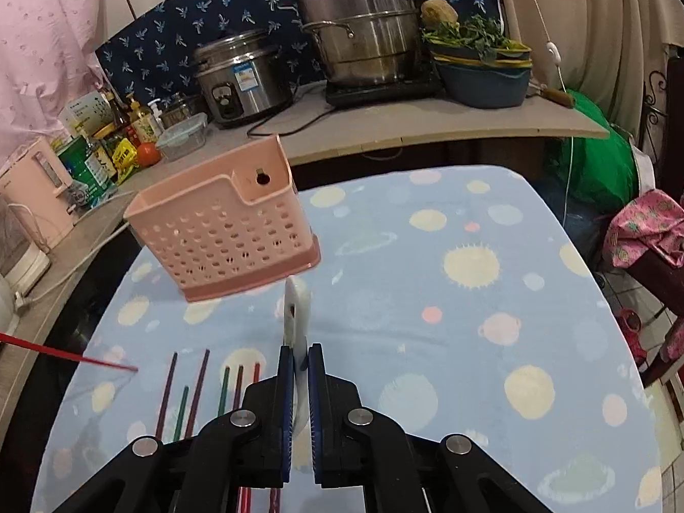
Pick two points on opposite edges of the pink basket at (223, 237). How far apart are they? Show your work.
True span ≈ 16.1 cm
Opposite edges: (197, 164), (245, 291)
Span in the image = √((245 - 197)² + (291 - 164)²) = 136 px
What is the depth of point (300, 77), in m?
0.96
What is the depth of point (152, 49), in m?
0.84
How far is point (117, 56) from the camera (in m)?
0.84
